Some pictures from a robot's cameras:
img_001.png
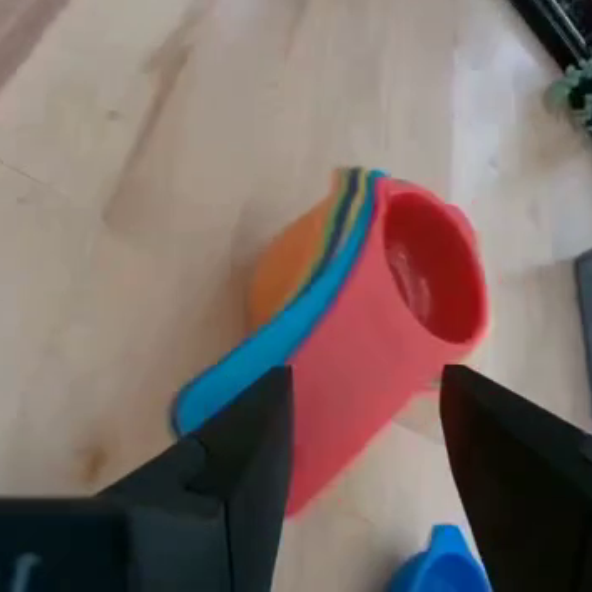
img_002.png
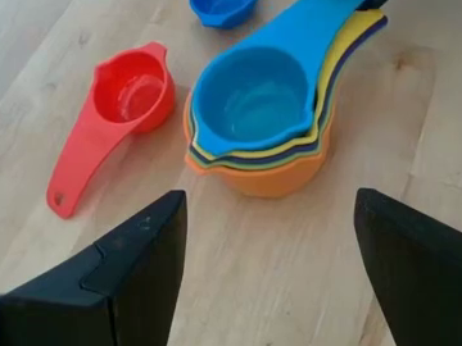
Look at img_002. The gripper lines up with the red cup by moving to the left.
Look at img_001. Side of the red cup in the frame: right.
